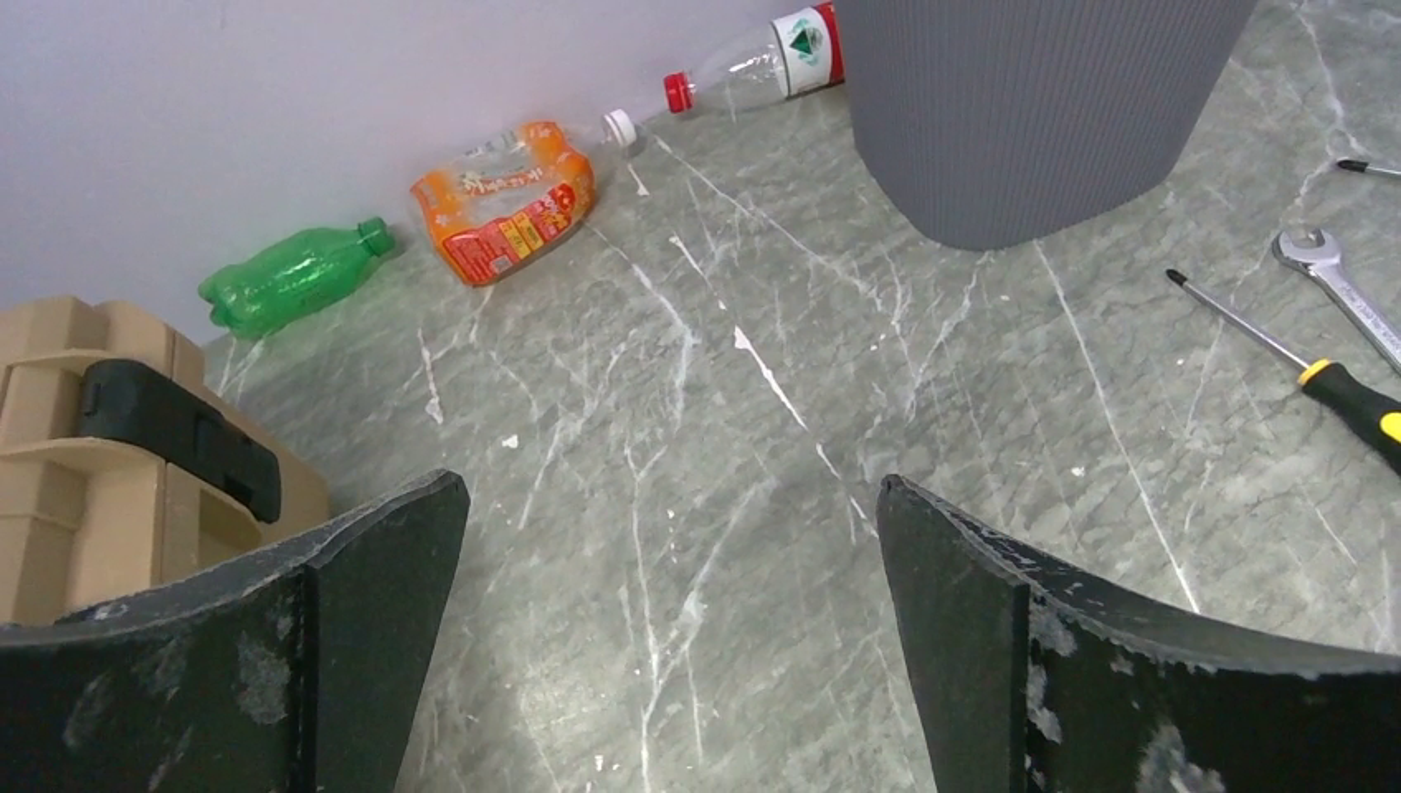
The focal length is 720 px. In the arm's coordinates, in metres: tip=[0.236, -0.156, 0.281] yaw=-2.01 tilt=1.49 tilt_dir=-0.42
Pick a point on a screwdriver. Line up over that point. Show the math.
Screwdriver: at (1368, 412)
Going straight down, the gripper lands at: (794, 727)
Offset right in the image ≈ 0.307 m
Offset up in the image ≈ 0.137 m
Image right, in the arm's axes = (cos(yaw), sin(yaw)) = (cos(-2.01), sin(-2.01)) = (-0.425, -0.905)
Image up, in the arm's axes = (-sin(yaw), cos(yaw)) = (0.905, -0.425)
Move = offset right × image right + offset up × image up = 0.307 × (-0.425, -0.905) + 0.137 × (0.905, -0.425) = (-0.006, -0.336) m
New position = tip + move = (0.236, -0.156) + (-0.006, -0.336) = (0.230, -0.492) m
Distance to move = √((-0.006)² + (-0.336)²) = 0.336 m
Lined up to begin with (within 0.02 m)? 0.336 ≥ 0.02, so no
